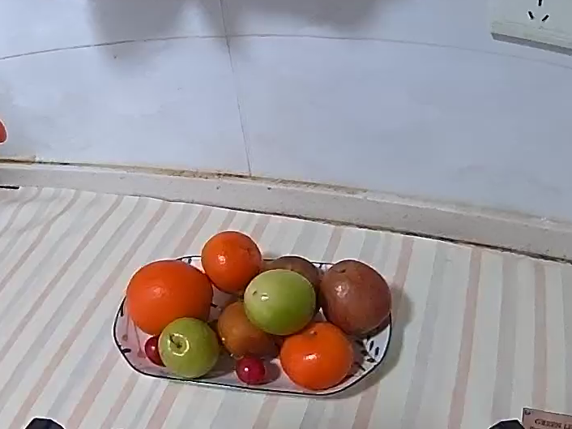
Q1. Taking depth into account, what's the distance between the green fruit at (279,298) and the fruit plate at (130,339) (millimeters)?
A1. 178 millimeters.

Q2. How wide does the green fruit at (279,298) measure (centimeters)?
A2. 6.1 centimeters.

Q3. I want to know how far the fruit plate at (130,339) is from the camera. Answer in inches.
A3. 19.4 inches.

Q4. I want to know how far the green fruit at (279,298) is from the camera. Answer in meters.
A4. 0.407 meters.

